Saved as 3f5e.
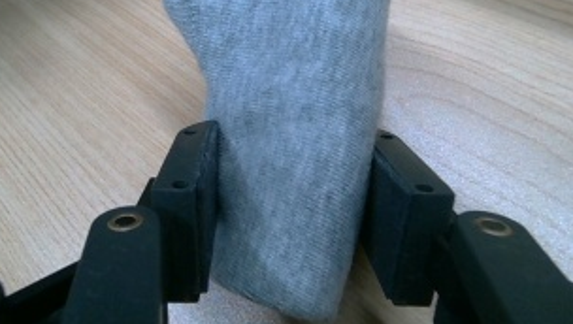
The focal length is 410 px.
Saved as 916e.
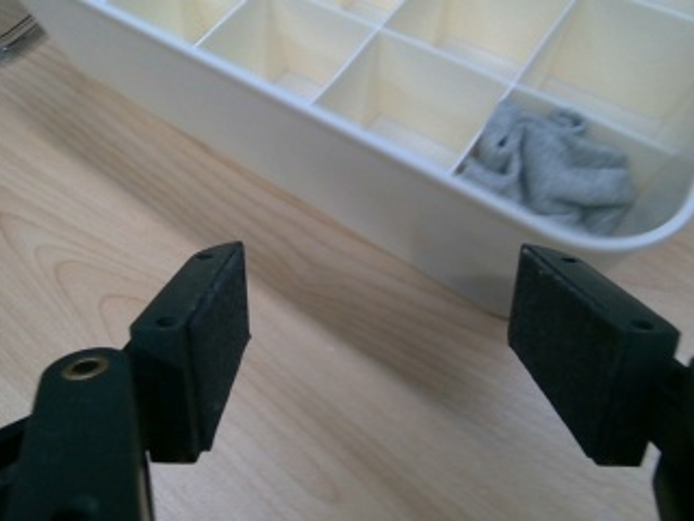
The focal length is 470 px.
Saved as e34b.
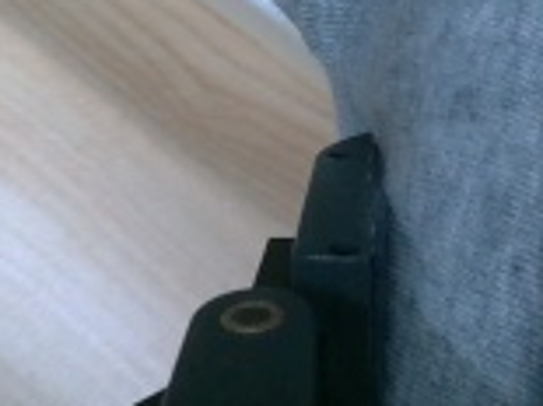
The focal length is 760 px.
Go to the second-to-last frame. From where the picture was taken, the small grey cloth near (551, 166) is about 16 cm away.
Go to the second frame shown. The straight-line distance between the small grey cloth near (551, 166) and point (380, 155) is 7 cm.
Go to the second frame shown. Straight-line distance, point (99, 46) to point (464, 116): 16 cm.
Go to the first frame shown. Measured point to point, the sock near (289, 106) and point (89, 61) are 11 cm apart.
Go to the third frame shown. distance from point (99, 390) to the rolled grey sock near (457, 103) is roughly 17 cm
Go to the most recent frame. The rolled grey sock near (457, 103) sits 8 cm from the camera.
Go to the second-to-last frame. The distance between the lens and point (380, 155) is 13 cm.
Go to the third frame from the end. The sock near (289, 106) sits 8 cm from the camera.
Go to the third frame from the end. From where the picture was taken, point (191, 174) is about 7 cm away.
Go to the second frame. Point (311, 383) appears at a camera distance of 18 cm.
